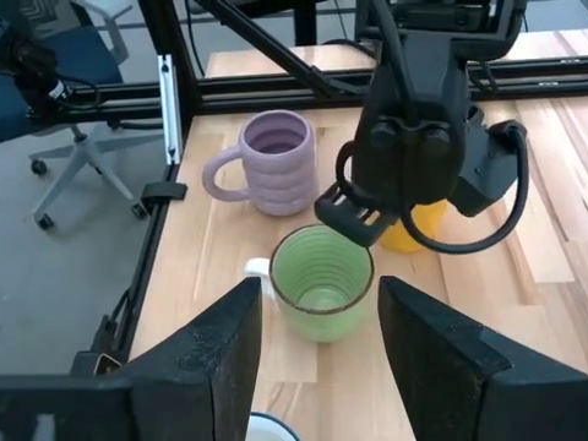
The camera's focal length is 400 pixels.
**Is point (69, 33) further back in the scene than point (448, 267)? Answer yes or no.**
yes

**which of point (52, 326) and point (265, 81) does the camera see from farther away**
point (52, 326)

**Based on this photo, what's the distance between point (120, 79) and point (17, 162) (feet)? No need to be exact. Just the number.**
3

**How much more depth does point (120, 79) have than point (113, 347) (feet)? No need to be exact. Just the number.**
3

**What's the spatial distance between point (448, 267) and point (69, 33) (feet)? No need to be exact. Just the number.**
5

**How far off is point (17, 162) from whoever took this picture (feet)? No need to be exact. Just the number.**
6

